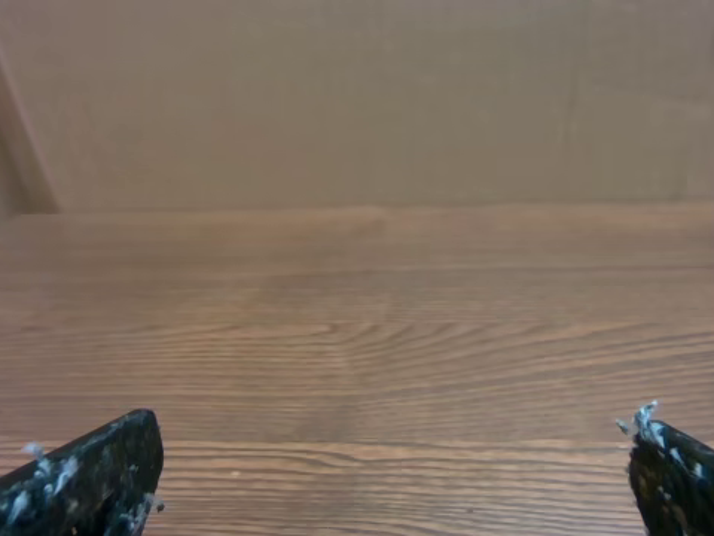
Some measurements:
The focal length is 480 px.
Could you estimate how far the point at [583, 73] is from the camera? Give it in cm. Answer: 52.3
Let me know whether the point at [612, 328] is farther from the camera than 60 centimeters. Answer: No
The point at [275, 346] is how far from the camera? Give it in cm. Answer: 39.7
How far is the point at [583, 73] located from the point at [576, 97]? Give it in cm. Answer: 2.6
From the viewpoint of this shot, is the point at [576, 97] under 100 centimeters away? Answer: Yes
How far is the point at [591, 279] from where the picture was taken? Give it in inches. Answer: 17.2
